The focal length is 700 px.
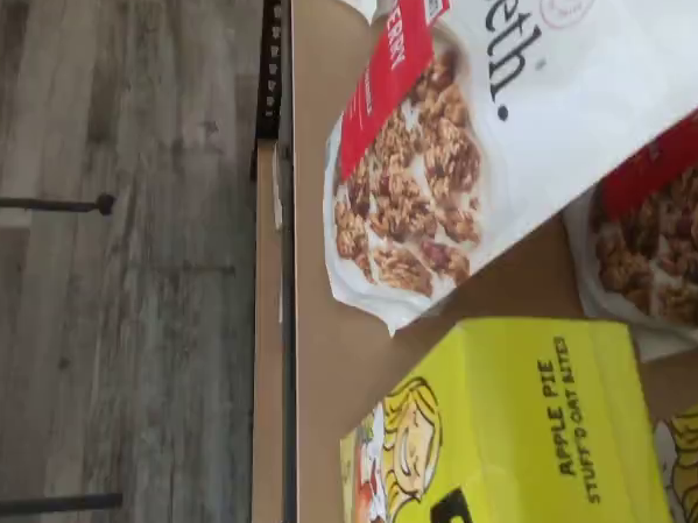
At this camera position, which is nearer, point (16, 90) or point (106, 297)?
point (106, 297)

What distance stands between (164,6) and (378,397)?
3.988ft

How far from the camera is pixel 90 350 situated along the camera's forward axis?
1024 millimetres

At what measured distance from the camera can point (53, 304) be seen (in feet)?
3.433

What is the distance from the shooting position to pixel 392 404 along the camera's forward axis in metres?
0.234

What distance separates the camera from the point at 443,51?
0.246m

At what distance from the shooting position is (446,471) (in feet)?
0.590

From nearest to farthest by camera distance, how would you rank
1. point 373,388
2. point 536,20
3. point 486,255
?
point 536,20 < point 486,255 < point 373,388

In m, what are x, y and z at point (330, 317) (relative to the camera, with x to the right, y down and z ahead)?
(-0.009, 0.027, 0.336)

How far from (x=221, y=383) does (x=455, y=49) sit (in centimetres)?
85.7

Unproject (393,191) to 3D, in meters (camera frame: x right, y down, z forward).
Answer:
(0.017, -0.027, 0.273)

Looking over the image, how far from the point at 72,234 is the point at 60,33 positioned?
41.9cm

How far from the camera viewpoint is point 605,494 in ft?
0.531

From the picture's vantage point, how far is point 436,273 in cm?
28.1

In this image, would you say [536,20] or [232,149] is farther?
[232,149]

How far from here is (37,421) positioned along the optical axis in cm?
97.0

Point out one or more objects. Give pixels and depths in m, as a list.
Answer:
- cranberry bag (439,154): 0.246 m
- green box (533,435): 0.166 m

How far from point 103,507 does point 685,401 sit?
0.807m
